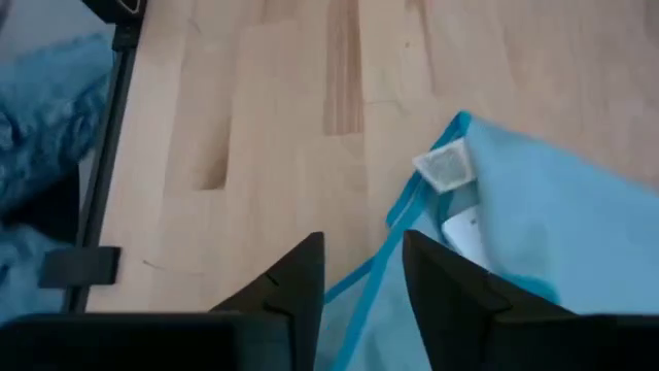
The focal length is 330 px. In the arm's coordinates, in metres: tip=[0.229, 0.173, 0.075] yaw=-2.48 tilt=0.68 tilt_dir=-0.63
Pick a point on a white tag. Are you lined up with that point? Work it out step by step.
White tag: pixel (443, 165)
Going straight down, the gripper lands at: (378, 258)
Offset right in the image ~ 0.036 m
Offset up in the image ~ 0.049 m
Image right, in the arm's axes = (cos(yaw), sin(yaw)) = (cos(-2.48), sin(-2.48)) = (-0.789, -0.614)
Image up, in the arm's axes = (-sin(yaw), cos(yaw)) = (0.614, -0.789)
Move = offset right * image right + offset up * image up = 0.036 * (-0.789, -0.614) + 0.049 * (0.614, -0.789) = (0.002, -0.061) m
Goal = tip + move = (0.229, 0.173) + (0.002, -0.061) = (0.231, 0.112) m
Length of the move = sqrt(0.002**2 + (-0.061)**2) = 0.061 m
Lined up (within 0.02 m)? 0.061 >= 0.02, so no
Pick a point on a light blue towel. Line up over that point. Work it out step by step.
Light blue towel: pixel (570, 233)
Going straight down, the gripper lands at: (378, 258)
Offset right in the image ~ 0.095 m
Offset up in the image ~ 0.012 m
Image right, in the arm's axes = (cos(yaw), sin(yaw)) = (cos(-2.48), sin(-2.48)) = (-0.789, -0.614)
Image up, in the arm's axes = (-sin(yaw), cos(yaw)) = (0.614, -0.789)
Move = offset right * image right + offset up * image up = 0.095 * (-0.789, -0.614) + 0.012 * (0.614, -0.789) = (-0.068, -0.068) m
Goal = tip + move = (0.229, 0.173) + (-0.068, -0.068) = (0.161, 0.105) m
Length of the move = sqrt((-0.068)**2 + (-0.068)**2) = 0.096 m
Lined up already (within 0.02 m)? 0.096 >= 0.02, so no
